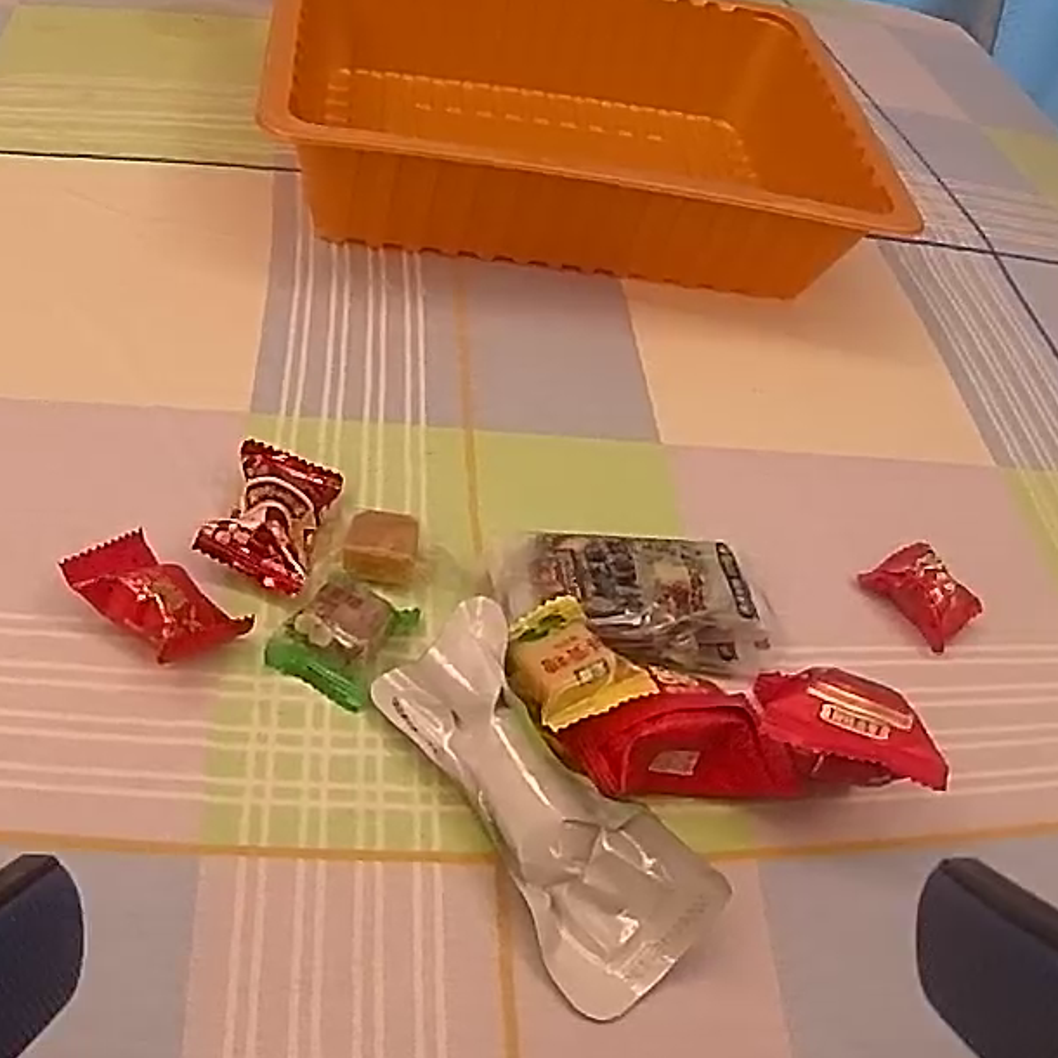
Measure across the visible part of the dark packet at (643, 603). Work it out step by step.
Actual span: about 7.9 cm
Edge pixels: (501, 593), (764, 613)
Apparent span = sqrt((764 - 501)^2 + (613 - 593)^2) = 264 px
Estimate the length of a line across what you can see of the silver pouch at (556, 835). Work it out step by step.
Actual span: about 10.9 cm
Edge pixels: (411, 660), (670, 973)
Apparent span = sqrt((670 - 411)^2 + (973 - 660)^2) = 406 px
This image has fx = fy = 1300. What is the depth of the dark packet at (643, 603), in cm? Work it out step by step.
Distance from the camera = focal length * actual span / apparent span = 1300 * 7.9 / 264 = 38.9 cm
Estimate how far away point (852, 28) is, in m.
0.86
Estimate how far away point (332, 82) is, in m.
0.62
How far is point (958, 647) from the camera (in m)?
0.42
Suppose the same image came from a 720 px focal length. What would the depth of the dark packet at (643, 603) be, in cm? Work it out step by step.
Distance from the camera = focal length * actual span / apparent span = 720 * 7.9 / 264 = 21.5 cm
